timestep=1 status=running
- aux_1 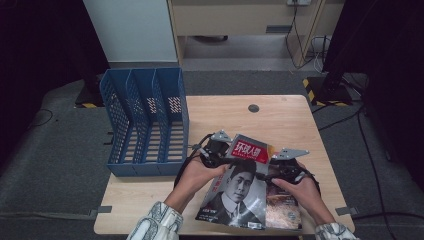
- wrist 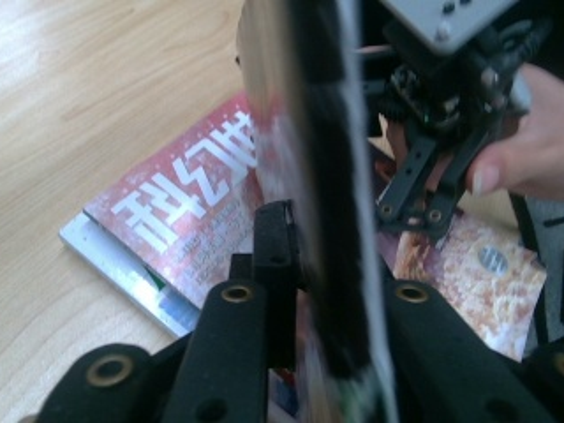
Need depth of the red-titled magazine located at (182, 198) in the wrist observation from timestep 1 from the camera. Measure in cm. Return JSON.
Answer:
{"estimate_cm": 23}
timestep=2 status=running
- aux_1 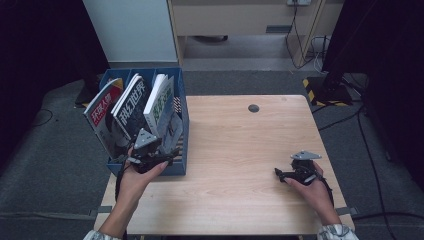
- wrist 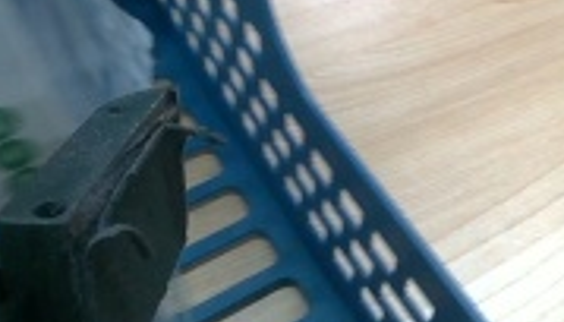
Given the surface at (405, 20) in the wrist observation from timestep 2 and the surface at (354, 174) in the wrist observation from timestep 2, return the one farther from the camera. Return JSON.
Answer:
{"estimate": "surface at (405, 20) in the wrist observation from timestep 2"}
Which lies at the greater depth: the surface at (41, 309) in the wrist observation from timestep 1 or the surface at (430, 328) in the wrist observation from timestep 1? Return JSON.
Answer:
{"estimate": "surface at (41, 309) in the wrist observation from timestep 1"}
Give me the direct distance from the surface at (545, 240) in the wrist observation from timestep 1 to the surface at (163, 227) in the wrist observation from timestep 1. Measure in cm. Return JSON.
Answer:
{"estimate_cm": 158}
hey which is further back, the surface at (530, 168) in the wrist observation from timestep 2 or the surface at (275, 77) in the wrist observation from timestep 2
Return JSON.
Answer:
{"estimate": "surface at (530, 168) in the wrist observation from timestep 2"}
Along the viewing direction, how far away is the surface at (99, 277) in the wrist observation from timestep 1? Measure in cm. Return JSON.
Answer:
{"estimate_cm": 22}
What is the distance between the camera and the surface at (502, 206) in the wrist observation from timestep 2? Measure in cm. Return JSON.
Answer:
{"estimate_cm": 29}
